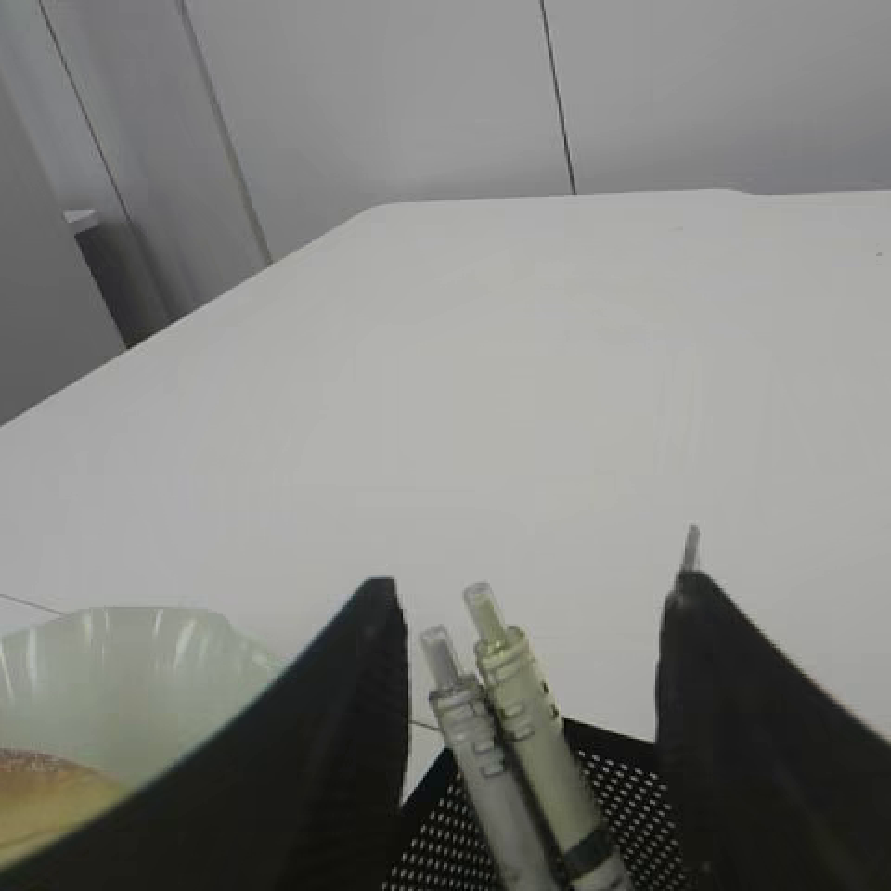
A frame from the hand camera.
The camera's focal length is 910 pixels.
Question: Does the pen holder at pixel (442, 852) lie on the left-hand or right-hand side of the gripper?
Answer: Left.

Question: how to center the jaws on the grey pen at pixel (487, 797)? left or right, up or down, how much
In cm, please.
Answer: Left by 0.8 cm and down by 6.6 cm.

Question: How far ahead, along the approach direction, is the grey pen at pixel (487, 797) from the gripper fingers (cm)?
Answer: Around 2.9 cm.

